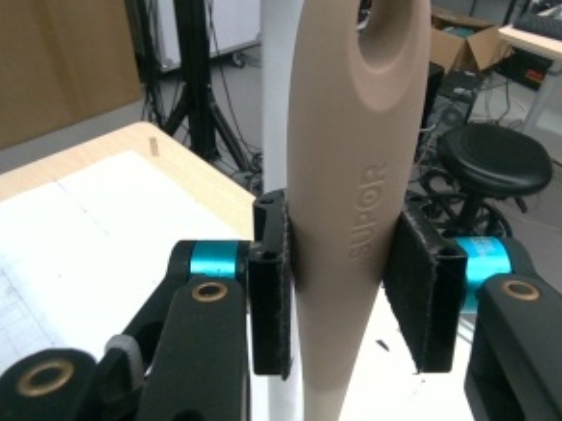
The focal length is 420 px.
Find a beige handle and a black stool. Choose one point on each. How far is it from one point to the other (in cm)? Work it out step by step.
Beige handle: at (358, 70), depth ≈ 7.0 cm
Black stool: at (493, 160), depth ≈ 111.6 cm
Gap in the image plane ≈ 53.2 cm
Depth gap = 111.6 - 7.0 = 104.6 cm
Distance = √(gap in the image plane² + depth gap²) = √(53.2² + 104.6²) = 117.4 cm
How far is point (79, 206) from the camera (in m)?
0.617
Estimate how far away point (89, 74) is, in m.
1.869
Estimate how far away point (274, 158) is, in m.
0.139
